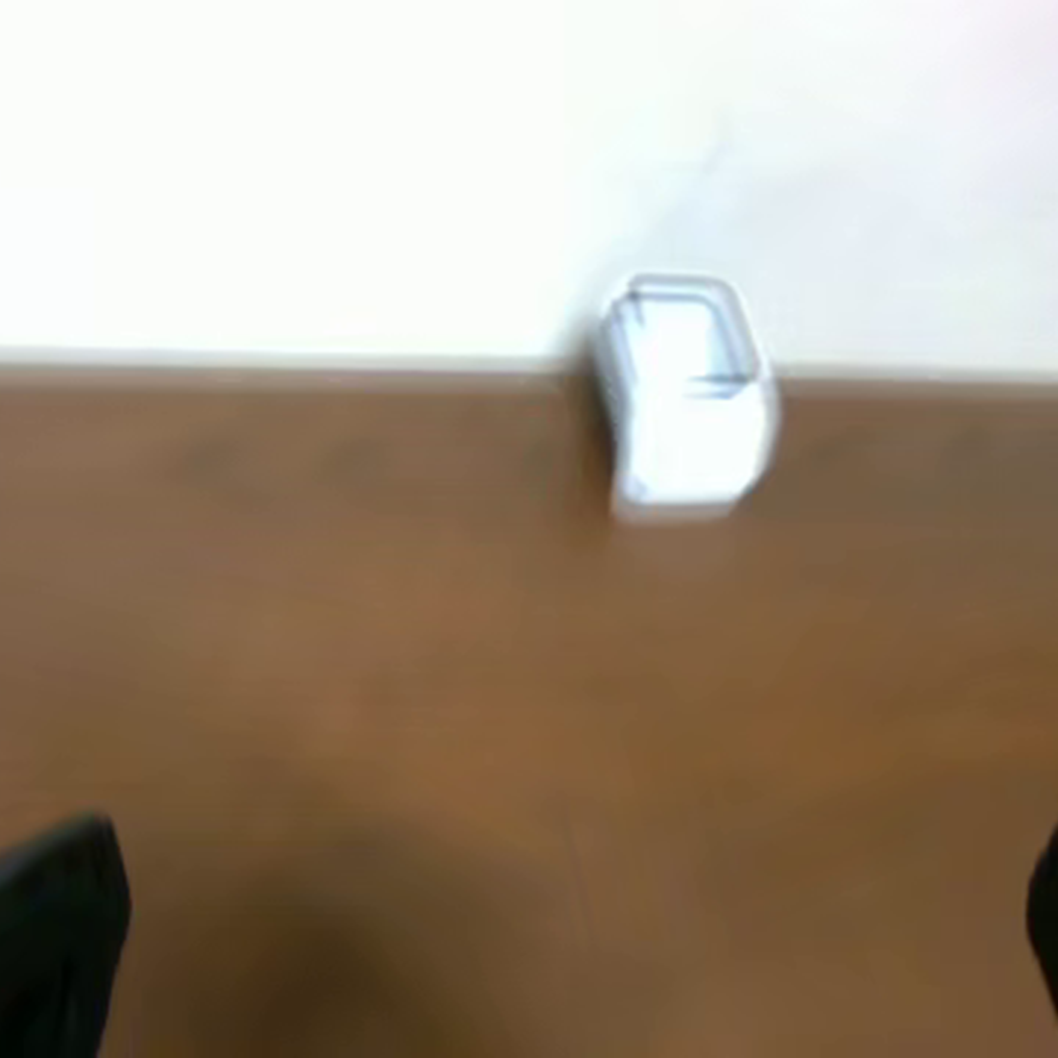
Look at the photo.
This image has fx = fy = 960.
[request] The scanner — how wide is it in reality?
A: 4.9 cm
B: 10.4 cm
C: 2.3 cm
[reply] B
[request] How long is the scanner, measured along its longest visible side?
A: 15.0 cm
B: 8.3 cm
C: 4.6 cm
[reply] A
